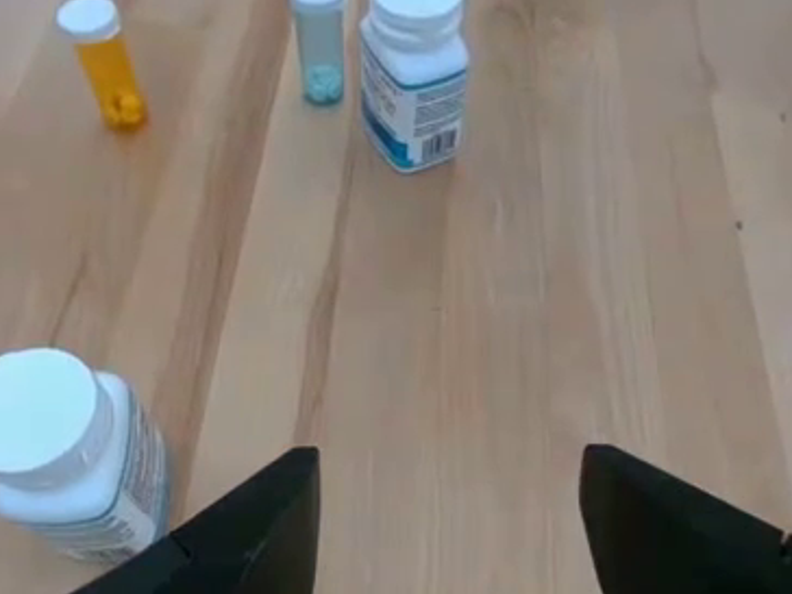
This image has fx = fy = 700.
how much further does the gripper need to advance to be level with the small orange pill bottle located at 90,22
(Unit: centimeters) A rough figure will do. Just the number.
25
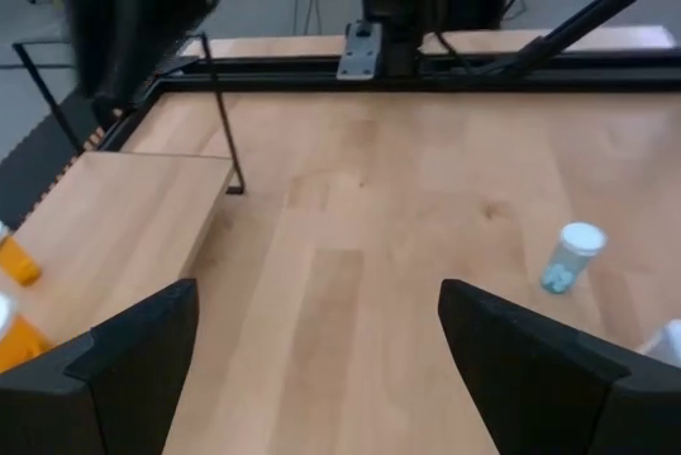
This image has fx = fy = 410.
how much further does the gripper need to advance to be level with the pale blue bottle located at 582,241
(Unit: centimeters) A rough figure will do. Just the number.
18
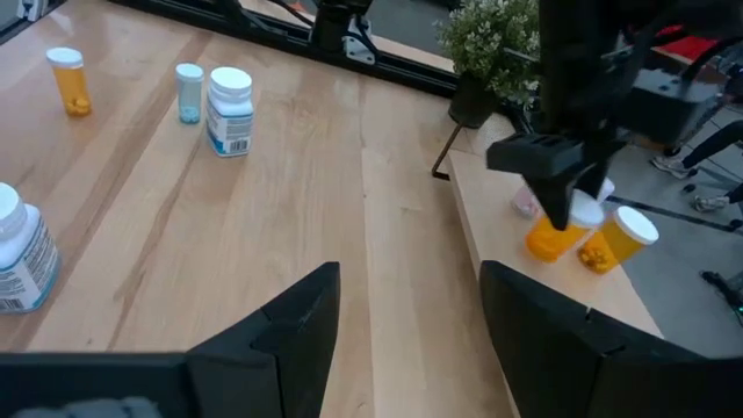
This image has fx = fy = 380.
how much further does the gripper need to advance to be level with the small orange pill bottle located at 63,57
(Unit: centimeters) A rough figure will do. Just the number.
27
